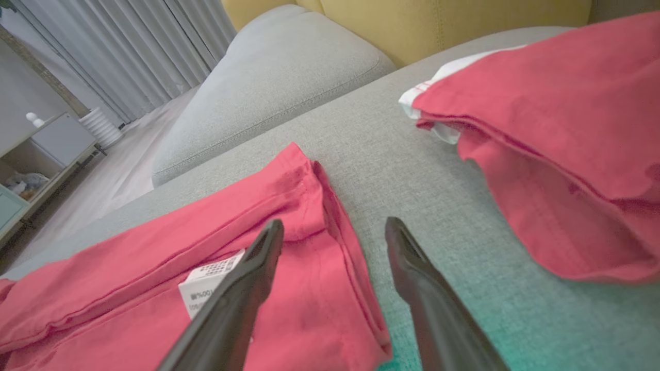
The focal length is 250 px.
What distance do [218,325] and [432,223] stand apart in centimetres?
10.5

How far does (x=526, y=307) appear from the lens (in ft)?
0.301

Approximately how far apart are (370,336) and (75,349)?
0.181 meters

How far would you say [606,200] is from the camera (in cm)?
7.4

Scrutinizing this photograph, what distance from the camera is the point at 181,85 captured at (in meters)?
3.129

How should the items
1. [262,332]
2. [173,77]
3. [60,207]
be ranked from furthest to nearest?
[173,77] → [60,207] → [262,332]

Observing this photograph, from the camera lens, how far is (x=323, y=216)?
5.52 inches

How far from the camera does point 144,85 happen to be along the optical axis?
3.050 meters

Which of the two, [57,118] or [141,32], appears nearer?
[57,118]

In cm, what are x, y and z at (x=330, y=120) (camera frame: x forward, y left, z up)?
(25.6, 0.0, 8.6)

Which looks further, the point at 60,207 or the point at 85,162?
the point at 85,162

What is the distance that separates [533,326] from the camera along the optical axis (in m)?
0.088

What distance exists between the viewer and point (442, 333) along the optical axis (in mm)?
63

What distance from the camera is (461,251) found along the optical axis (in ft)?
0.373

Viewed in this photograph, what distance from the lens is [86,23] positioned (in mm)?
2564

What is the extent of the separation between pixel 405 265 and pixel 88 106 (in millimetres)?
4051

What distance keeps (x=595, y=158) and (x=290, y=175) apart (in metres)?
0.146

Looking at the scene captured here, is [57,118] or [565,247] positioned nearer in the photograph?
[565,247]

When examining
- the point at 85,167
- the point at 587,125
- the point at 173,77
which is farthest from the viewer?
the point at 173,77

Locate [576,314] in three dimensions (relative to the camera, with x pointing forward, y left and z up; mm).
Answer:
(85, -87, -38)

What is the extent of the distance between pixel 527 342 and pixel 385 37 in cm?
61.8

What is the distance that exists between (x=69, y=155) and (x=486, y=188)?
3.060 m

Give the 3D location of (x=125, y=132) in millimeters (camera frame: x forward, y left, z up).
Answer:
(2889, 2389, 853)
